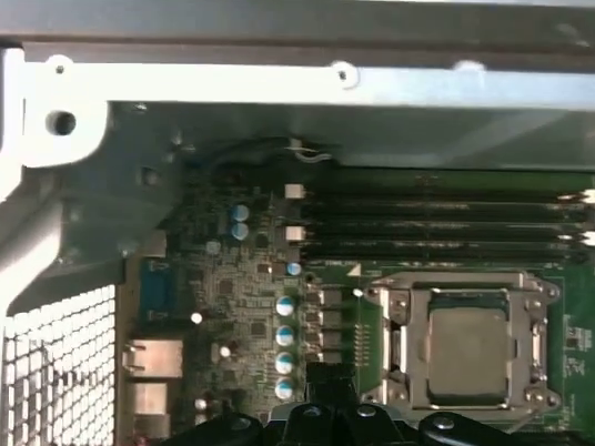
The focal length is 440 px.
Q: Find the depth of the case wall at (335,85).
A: It's about 7.7 centimetres away.
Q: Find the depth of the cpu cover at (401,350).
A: It's about 22.1 centimetres away.
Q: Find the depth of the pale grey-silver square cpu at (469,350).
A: It's about 22.0 centimetres away.
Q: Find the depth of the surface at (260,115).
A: It's about 14.6 centimetres away.
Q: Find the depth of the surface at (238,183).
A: It's about 22.5 centimetres away.
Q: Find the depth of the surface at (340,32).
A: It's about 7.7 centimetres away.
